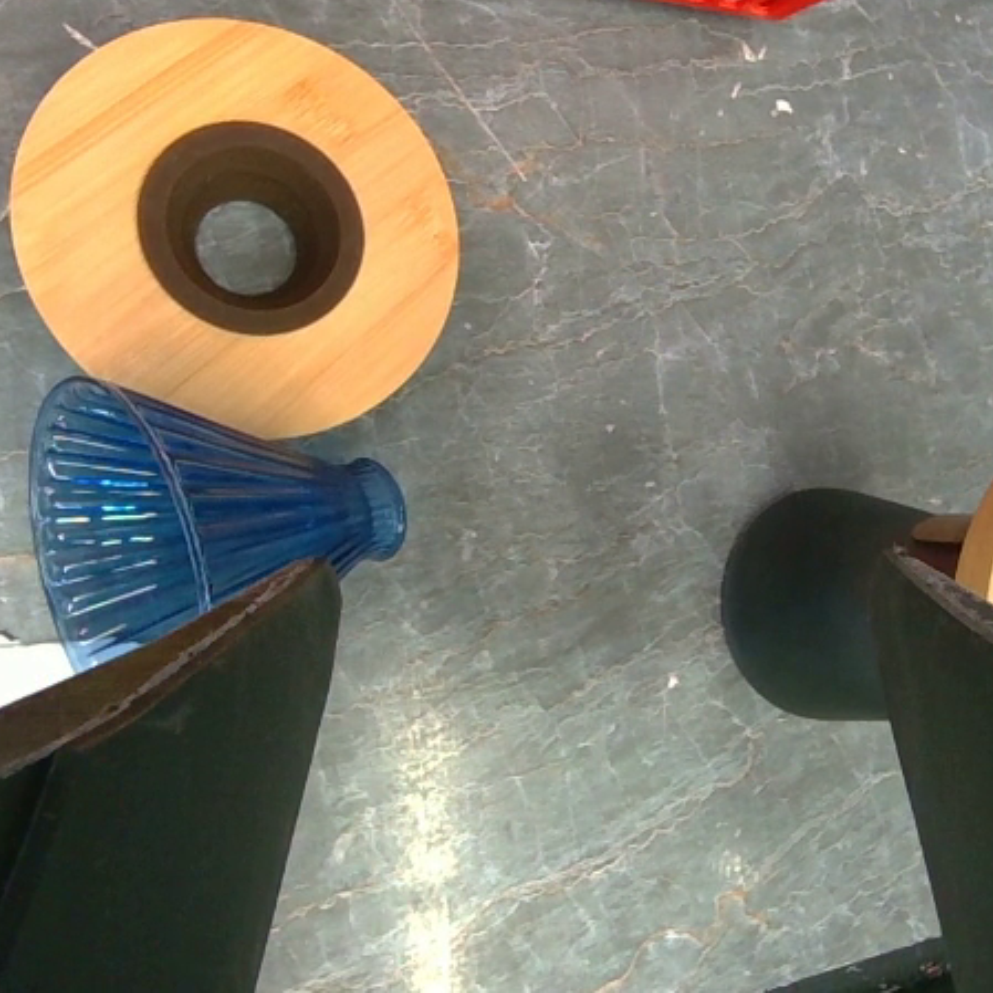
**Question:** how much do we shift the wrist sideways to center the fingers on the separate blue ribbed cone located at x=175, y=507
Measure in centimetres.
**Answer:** 10.2 cm to the left

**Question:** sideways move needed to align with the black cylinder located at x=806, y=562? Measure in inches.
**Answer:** 2.7 in to the right

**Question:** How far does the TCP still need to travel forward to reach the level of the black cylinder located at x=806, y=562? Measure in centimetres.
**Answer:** about 10.6 cm

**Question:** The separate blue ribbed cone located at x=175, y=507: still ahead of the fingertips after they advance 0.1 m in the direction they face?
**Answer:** no

